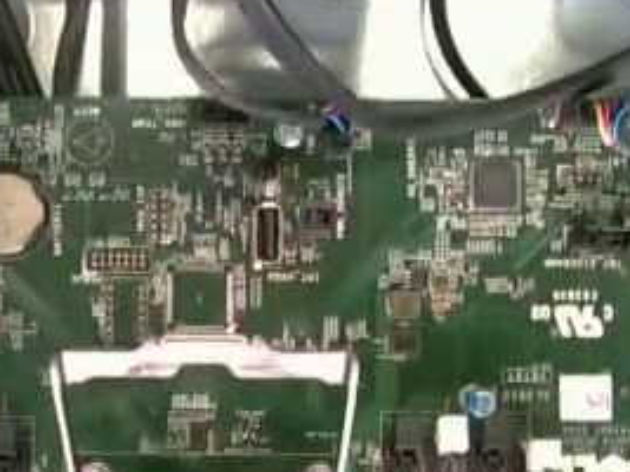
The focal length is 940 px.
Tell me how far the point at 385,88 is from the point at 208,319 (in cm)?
7.9

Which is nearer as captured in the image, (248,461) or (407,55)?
(248,461)

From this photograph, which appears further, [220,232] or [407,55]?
[407,55]

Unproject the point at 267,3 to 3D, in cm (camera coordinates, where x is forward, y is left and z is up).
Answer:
(17.9, 0.9, 4.3)

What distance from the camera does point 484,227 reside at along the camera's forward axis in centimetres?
24.2

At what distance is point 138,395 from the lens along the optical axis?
229 mm

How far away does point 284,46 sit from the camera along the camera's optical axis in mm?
186

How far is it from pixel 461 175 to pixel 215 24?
7.6 cm

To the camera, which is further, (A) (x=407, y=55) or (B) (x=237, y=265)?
(A) (x=407, y=55)

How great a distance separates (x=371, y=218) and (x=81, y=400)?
0.09m

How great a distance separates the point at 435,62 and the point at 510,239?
0.172 feet

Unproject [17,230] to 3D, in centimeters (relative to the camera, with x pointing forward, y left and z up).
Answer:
(22.3, 7.3, 0.1)

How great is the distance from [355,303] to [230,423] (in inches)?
1.70

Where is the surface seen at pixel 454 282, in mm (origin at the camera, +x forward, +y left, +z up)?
(240, -34, -12)

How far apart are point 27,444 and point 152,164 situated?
0.08 meters

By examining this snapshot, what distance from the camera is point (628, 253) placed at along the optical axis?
0.803 ft

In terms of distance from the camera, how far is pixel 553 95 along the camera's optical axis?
0.24 meters

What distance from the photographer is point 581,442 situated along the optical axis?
240mm

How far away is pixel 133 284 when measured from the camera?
0.23m

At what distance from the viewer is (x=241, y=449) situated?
0.756 ft

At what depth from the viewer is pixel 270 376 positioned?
233 millimetres
